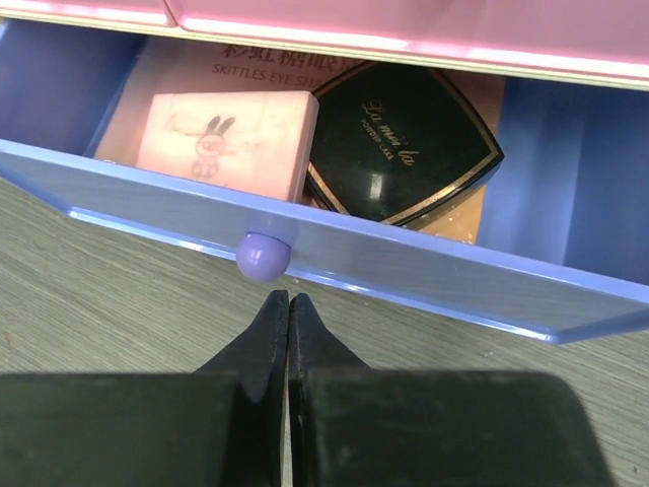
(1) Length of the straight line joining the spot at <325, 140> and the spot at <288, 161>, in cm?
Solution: 2.0
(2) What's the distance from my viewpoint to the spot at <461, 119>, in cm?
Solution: 17.0
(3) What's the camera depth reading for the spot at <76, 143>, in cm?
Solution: 18.8
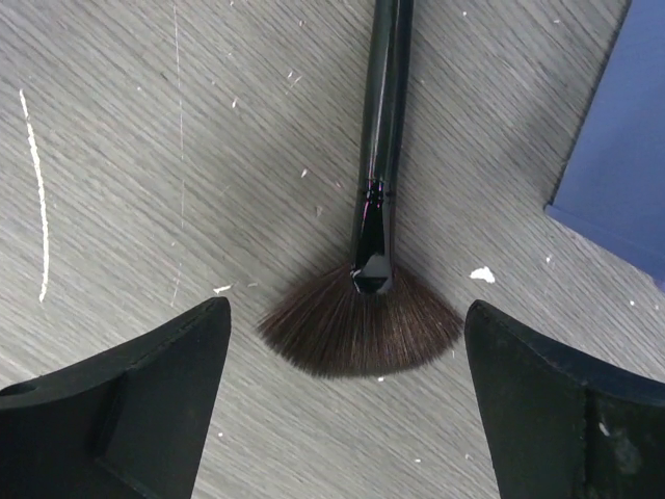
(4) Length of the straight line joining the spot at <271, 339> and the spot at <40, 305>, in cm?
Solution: 9.5
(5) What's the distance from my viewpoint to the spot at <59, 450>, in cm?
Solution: 6.5
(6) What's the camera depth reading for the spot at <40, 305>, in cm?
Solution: 18.5
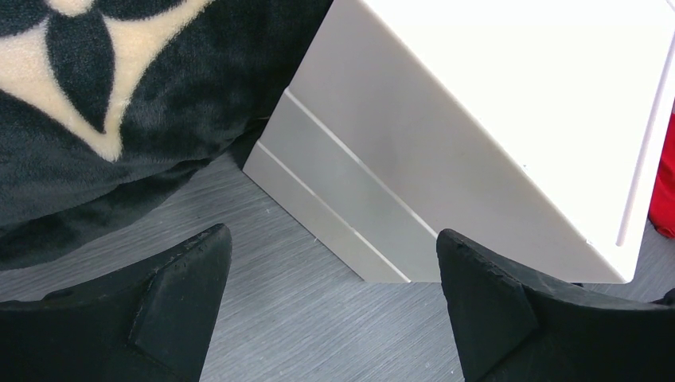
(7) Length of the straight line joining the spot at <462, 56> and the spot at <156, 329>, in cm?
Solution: 13.8
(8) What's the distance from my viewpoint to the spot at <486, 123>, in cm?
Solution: 13.0
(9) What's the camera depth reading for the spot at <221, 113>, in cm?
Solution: 22.0
